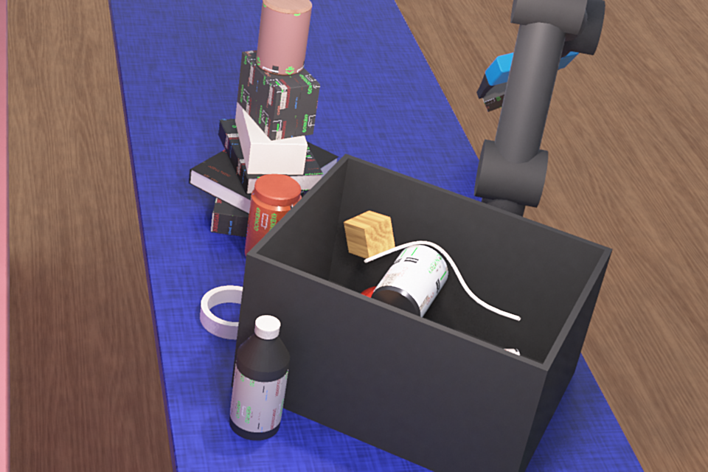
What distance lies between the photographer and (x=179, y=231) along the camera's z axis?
6.729 feet

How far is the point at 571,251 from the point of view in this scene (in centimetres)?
179.7

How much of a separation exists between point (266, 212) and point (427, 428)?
45.0 cm

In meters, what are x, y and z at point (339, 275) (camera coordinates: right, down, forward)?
(-0.022, 0.059, 1.985)

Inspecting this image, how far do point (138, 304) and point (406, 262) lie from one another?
5.209 ft

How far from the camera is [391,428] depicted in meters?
1.689

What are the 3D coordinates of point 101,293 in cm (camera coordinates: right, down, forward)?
(-62.9, 14.2, 328.7)

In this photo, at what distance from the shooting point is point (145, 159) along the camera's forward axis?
2.208m

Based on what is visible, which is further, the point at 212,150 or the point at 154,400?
the point at 154,400

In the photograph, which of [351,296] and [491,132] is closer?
[351,296]

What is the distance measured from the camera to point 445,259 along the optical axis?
1891 mm

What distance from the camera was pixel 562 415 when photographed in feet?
5.975

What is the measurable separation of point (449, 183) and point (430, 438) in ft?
2.323

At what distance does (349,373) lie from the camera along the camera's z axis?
167.4 cm

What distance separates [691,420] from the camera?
320.4cm

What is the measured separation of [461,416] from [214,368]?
36.7 cm

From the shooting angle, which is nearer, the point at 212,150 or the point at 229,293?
the point at 229,293
